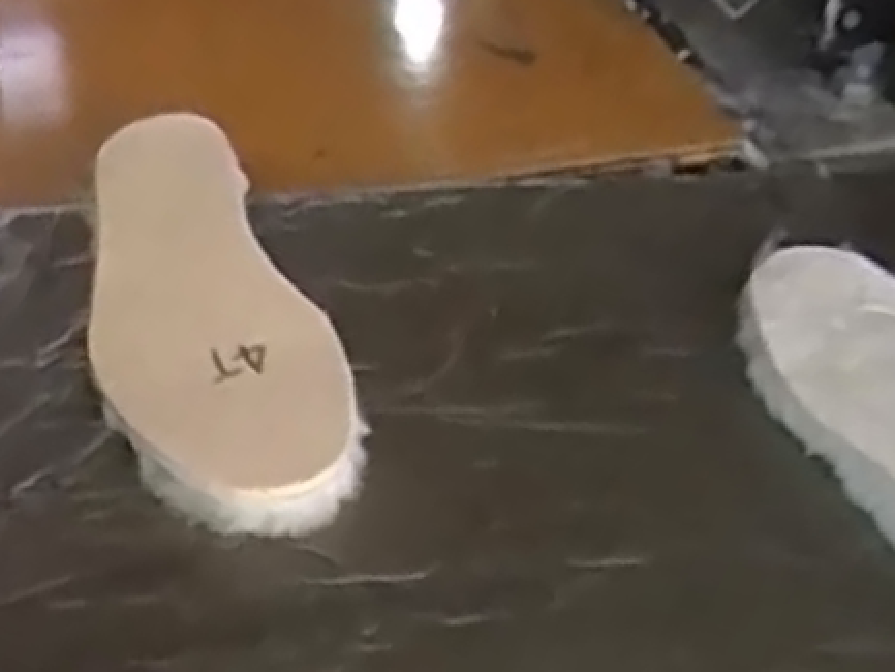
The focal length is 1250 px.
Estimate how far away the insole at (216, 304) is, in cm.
52.0
